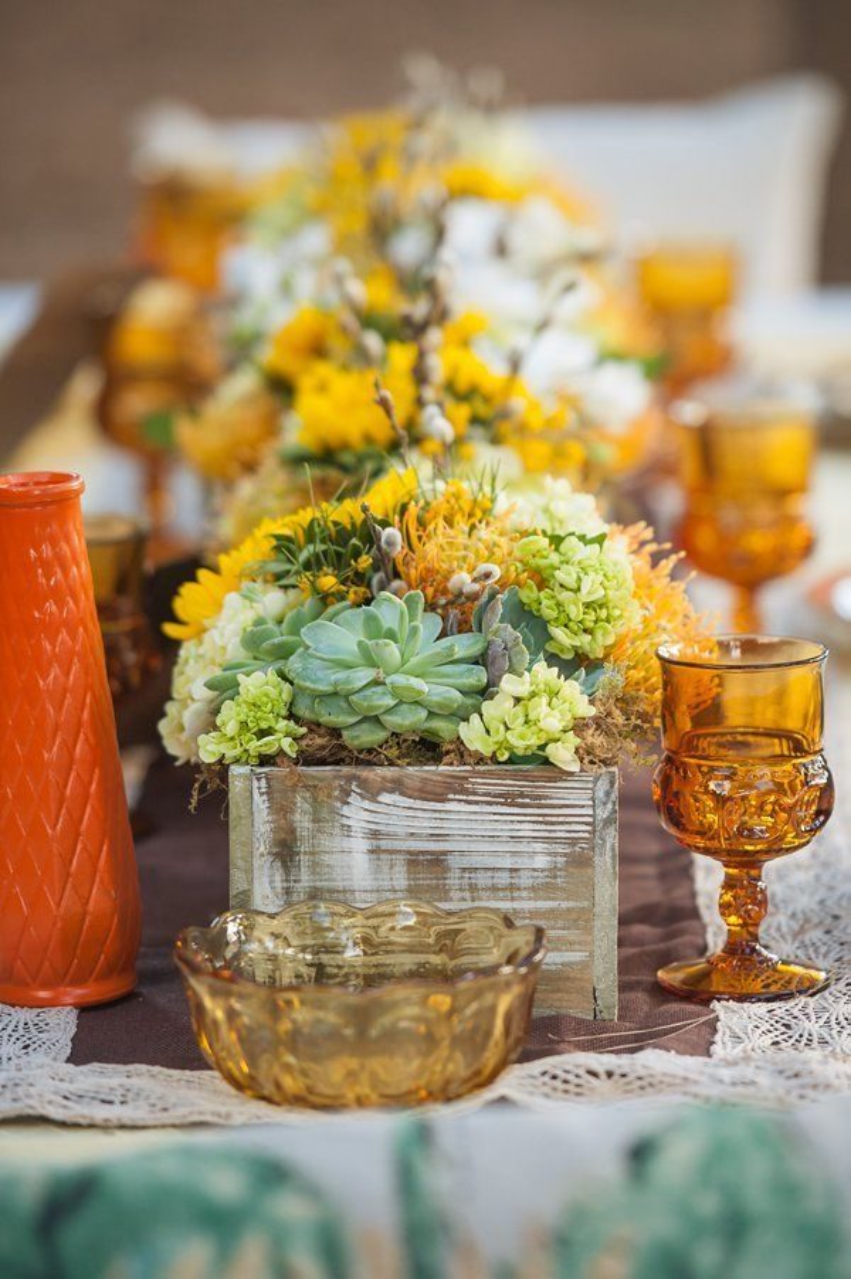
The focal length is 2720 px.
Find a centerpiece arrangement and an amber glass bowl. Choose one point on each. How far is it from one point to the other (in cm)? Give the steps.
Centerpiece arrangement: pixel (433, 701), depth ≈ 104.2 cm
Amber glass bowl: pixel (359, 1001), depth ≈ 92.7 cm
Offset across the image ≈ 10.3 cm
Depth offset = 104.2 − 92.7 = 11.5 cm
Total distance = √(offset across the image² + depth offset²) = √(10.3² + 11.5²) = 15.4 cm
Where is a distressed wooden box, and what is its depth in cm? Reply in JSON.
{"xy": [446, 854], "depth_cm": 105.3}
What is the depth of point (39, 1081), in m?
0.996
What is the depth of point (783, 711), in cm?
104.5
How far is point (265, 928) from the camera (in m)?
1.022
